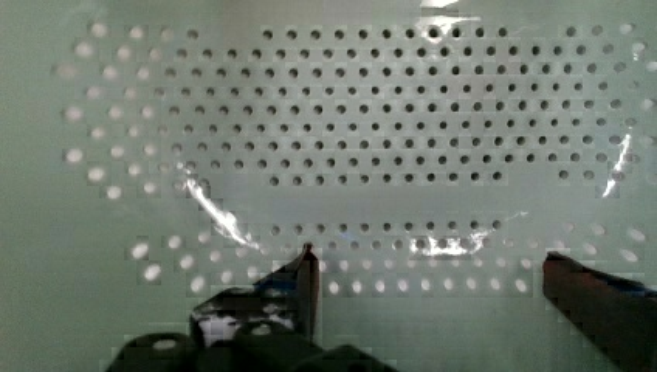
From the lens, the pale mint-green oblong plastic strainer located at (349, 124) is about 183 mm away.
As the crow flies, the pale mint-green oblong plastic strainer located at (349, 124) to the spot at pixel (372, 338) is 84 mm.
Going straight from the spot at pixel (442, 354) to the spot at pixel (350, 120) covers 98 mm.
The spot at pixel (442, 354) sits 187 mm from the camera.
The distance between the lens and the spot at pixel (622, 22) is 180 mm.
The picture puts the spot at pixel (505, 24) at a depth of 181 mm.
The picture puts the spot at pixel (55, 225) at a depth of 186 mm.
